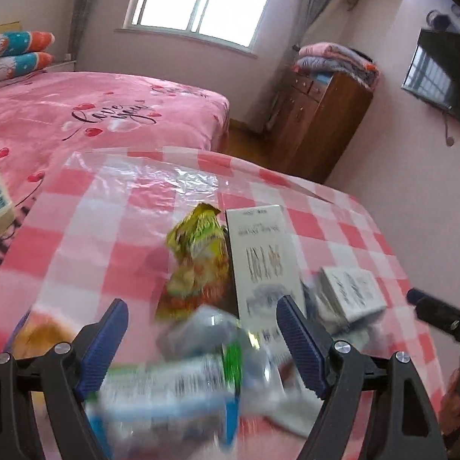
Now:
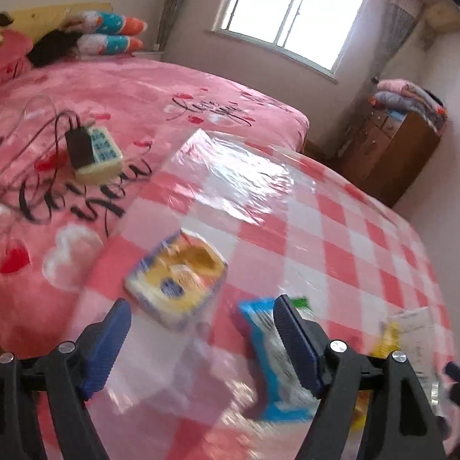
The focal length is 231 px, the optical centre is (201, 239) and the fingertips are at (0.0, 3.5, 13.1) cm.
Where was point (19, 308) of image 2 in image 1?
out of view
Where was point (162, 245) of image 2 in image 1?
[17, 330]
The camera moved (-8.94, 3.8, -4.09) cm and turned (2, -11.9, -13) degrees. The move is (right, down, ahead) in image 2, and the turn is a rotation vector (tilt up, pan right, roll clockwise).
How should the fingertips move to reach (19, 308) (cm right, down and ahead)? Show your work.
In image 1: out of view, so can't triangulate
Depth ≈ 19.7 cm
Right of the camera ≈ -21.1 cm
Down from the camera ≈ 7.9 cm
From the fingertips = (right, down, depth) - fingertips = (-21.1, 7.9, 19.7) - (0.0, 3.5, 13.1) = (-21.1, 4.4, 6.6) cm
Between the fingers? no
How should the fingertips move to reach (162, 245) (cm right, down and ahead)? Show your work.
In image 1: (17, 330)
Lens distortion: too large to triangulate
Depth ≈ 18.6 cm
Right of the camera = (x - centre x) × depth / focal length = (162 - 201) × 18.6 / 231 = -3.1 cm
Down from the camera = (y - centre y) × depth / focal length = (245 - 239) × 18.6 / 231 = 0.5 cm
From the fingertips = (right, down, depth) - fingertips = (-3.1, 0.5, 18.6) - (0.0, 3.5, 13.1) = (-3.1, -3.0, 5.5) cm
Between the fingers? no
